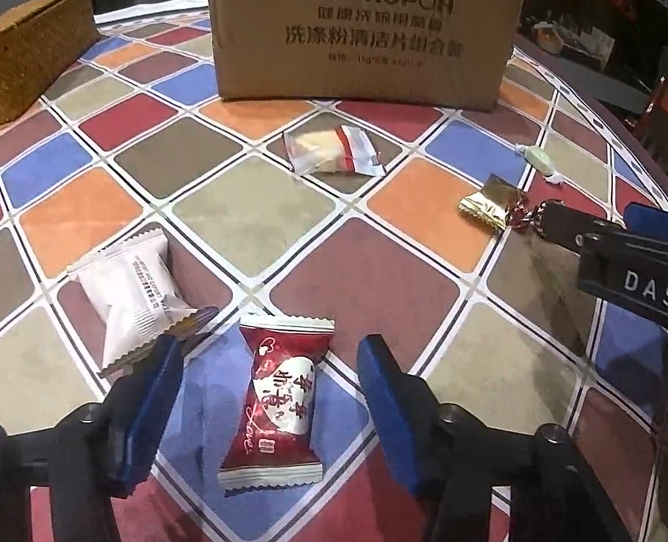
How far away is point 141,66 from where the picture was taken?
0.302 m

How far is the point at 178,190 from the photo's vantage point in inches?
7.59

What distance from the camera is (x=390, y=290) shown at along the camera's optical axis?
16.7 cm

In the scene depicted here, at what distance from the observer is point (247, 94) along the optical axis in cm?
25.1

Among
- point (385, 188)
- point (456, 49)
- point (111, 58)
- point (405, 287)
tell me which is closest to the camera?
point (405, 287)

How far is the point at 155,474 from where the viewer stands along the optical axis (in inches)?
4.24

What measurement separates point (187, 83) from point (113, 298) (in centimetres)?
23.6

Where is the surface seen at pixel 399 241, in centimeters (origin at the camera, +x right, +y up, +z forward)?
(3.3, 1.5, 18.6)

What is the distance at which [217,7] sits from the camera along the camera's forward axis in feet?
0.627

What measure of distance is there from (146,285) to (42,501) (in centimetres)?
10.0

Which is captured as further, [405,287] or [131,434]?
[405,287]

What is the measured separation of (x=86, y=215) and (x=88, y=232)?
0.015 metres

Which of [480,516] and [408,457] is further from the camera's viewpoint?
[408,457]

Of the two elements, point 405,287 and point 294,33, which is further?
point 294,33

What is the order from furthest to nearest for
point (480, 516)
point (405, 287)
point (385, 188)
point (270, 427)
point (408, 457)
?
1. point (385, 188)
2. point (405, 287)
3. point (270, 427)
4. point (408, 457)
5. point (480, 516)

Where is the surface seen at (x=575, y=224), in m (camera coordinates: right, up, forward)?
(0.112, 0.018, 0.144)

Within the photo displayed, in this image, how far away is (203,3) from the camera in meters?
0.481

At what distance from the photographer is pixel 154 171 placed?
0.661 ft

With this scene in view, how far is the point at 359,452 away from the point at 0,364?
162 mm

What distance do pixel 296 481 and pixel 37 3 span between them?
1.778 feet

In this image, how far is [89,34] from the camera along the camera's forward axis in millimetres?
343

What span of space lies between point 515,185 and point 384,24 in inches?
5.53

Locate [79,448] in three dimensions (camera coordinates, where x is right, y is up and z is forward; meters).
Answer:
(-0.049, -0.037, 0.056)
